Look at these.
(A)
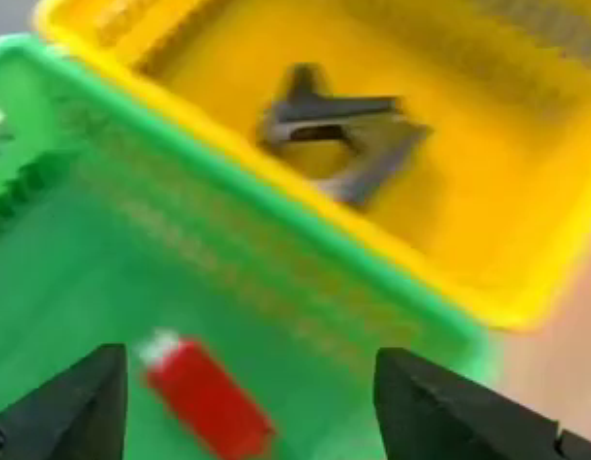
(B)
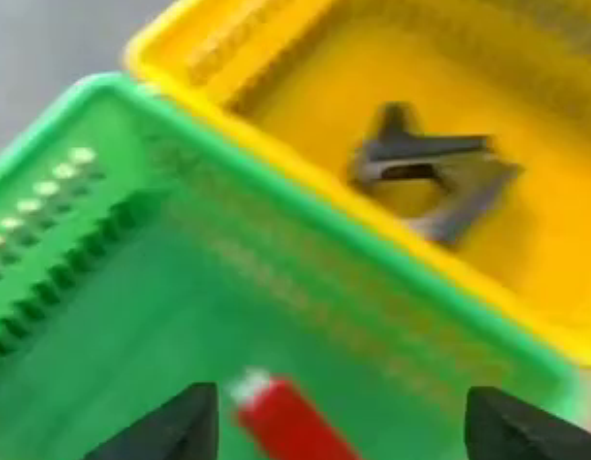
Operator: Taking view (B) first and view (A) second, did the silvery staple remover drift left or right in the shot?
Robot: left
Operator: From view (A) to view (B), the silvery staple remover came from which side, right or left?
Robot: left
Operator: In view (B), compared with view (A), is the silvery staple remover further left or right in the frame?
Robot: right
